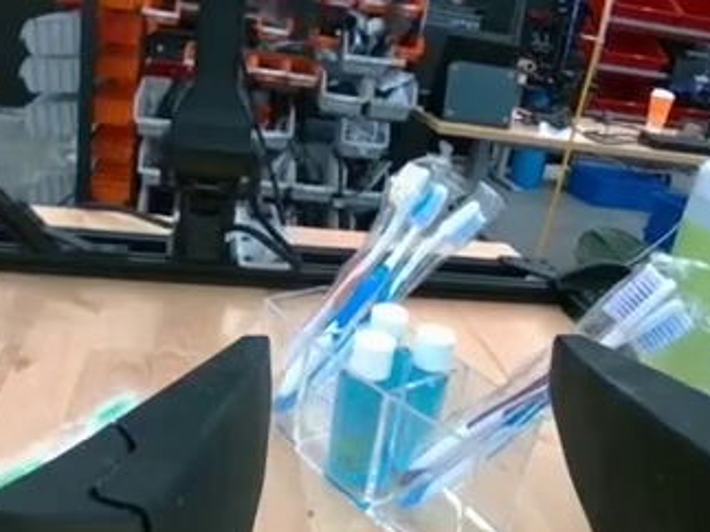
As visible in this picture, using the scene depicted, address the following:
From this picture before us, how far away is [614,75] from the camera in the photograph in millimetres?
4367

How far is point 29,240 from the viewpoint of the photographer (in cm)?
60.9

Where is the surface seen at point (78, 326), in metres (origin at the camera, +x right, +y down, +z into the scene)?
(-0.216, 0.047, 0.548)

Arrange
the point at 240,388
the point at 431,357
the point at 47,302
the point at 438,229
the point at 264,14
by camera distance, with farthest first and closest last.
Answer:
the point at 264,14 → the point at 47,302 → the point at 438,229 → the point at 431,357 → the point at 240,388

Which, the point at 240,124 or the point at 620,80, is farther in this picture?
the point at 620,80

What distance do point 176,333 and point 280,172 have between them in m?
1.734

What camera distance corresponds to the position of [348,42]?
85.33 inches

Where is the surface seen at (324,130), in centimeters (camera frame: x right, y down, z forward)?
(-10.2, -43.9, 229.2)

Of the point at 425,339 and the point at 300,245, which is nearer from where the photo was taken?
the point at 425,339

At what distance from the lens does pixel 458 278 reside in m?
0.726

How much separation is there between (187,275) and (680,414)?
600 millimetres

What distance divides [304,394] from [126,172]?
236.1 cm

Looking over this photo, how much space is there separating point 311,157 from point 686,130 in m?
1.505

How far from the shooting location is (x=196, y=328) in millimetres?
574

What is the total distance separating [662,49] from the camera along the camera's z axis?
4.677 metres

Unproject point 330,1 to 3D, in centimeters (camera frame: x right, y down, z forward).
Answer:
(-7.5, -80.0, 211.4)

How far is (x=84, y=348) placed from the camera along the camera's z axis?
20.40 inches

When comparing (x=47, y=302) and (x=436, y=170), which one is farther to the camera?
(x=47, y=302)

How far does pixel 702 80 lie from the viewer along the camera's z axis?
456.1cm

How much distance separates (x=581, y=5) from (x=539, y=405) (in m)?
4.751

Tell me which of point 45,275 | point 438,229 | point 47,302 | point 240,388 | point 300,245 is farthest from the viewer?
point 300,245

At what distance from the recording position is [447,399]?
1.364ft

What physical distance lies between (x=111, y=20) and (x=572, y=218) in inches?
97.37
